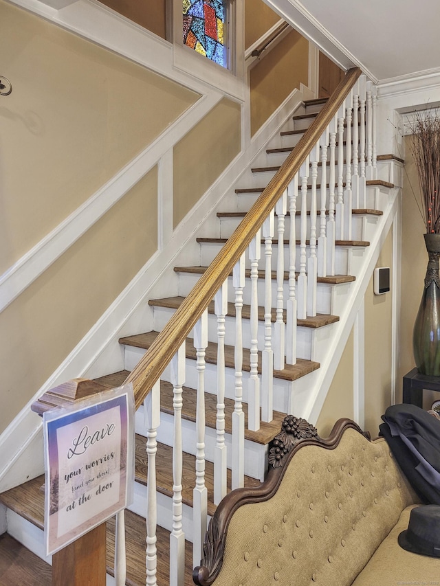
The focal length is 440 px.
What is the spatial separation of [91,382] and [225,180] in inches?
97.4

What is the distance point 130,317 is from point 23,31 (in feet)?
4.96

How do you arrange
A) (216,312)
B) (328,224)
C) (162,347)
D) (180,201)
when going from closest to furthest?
1. (162,347)
2. (216,312)
3. (328,224)
4. (180,201)

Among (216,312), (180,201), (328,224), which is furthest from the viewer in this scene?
(180,201)

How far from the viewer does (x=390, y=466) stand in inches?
87.4

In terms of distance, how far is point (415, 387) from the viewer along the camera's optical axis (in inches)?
104

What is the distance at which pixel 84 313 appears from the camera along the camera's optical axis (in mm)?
2357

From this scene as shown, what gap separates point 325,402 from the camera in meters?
2.25

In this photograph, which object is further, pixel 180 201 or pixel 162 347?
pixel 180 201

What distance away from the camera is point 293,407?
200 cm

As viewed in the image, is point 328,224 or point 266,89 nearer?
point 328,224

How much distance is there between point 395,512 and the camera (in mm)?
2123

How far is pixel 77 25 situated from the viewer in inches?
87.6

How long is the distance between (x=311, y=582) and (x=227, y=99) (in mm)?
3024

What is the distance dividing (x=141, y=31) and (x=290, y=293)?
1.78m

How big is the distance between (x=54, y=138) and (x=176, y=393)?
1.51 metres

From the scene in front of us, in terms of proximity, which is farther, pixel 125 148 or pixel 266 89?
pixel 266 89

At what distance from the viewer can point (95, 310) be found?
2.42 meters

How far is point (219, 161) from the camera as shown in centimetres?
324

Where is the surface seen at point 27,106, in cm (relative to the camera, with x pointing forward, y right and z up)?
(204, -89, 87)

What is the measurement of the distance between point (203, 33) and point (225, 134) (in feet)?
2.32

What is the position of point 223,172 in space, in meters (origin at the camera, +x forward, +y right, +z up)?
(3.27, 0.02, 0.89)

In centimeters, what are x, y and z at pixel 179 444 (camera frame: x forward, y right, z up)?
(137, -13, -47)
